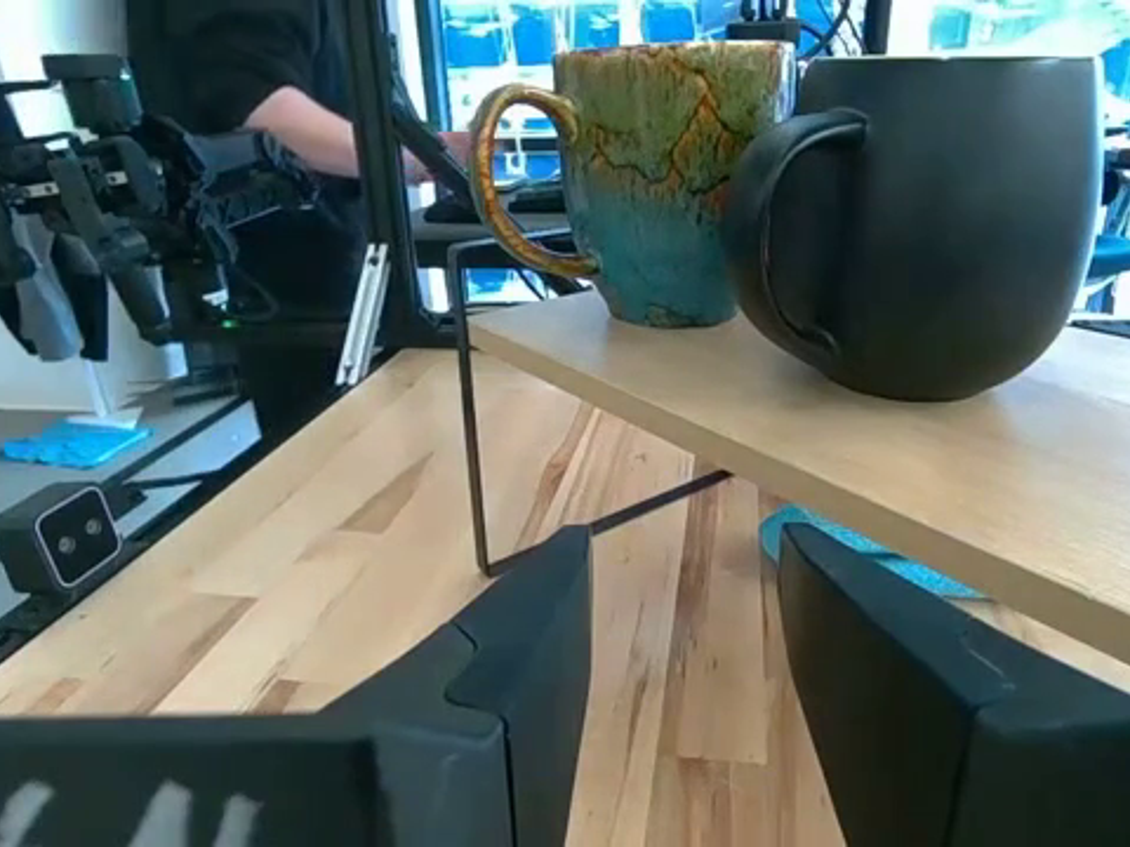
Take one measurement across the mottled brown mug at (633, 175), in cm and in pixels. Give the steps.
True span ~ 10.9 cm
Opposite edges: (633, 48), (633, 321)
Span in the image = 321 - 48 = 273 px
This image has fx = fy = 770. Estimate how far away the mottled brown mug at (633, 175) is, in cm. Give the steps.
Distance from the camera = focal length * true span / span in the image = 770 * 10.9 / 273 = 30.7 cm
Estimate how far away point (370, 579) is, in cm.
41.0
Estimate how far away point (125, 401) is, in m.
3.106
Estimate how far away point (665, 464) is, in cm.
52.0
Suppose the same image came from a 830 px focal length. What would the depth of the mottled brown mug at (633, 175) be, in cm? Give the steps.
Distance from the camera = focal length * true span / span in the image = 830 * 10.9 / 273 = 33.1 cm
